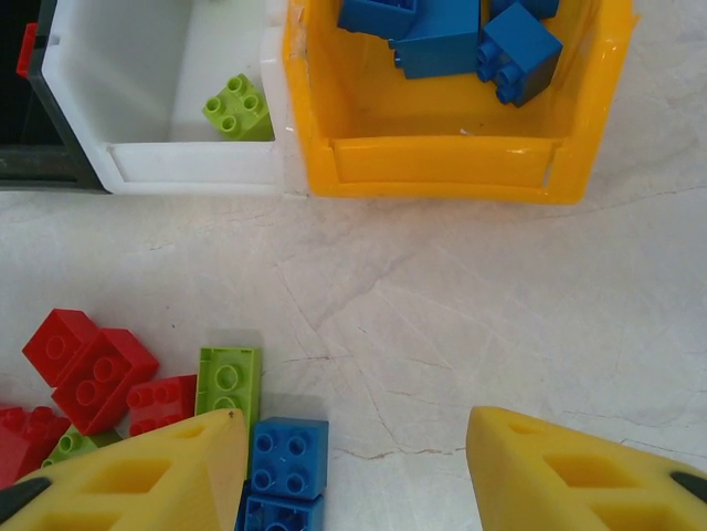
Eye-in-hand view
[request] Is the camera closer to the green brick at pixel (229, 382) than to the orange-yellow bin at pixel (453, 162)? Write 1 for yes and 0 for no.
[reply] 0
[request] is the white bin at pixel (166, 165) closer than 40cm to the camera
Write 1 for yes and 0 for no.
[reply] 1
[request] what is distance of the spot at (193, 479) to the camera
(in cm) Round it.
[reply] It's about 6cm away.
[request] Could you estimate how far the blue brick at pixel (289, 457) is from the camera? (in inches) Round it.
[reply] It's roughly 8in from the lens.
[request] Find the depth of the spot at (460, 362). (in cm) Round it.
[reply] Roughly 21cm.
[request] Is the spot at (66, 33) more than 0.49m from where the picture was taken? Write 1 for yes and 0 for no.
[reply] 0
